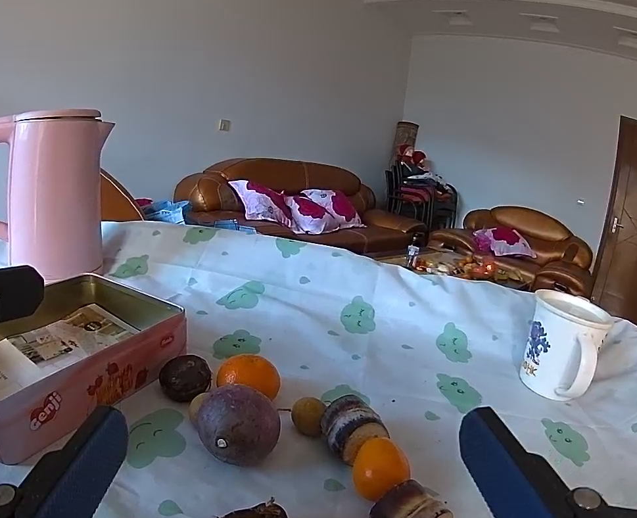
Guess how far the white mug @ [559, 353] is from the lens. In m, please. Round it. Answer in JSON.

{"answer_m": 0.3}

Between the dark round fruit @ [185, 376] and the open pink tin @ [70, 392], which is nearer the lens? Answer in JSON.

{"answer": "open pink tin"}

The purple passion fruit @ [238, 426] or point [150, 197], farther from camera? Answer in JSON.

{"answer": "point [150, 197]"}

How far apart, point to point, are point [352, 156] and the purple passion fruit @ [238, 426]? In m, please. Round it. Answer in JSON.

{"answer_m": 4.2}

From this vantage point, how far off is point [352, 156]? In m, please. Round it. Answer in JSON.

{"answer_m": 4.2}

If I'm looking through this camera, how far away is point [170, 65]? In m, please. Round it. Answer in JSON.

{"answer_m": 2.5}

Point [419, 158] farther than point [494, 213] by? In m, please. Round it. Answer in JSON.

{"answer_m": 0.6}

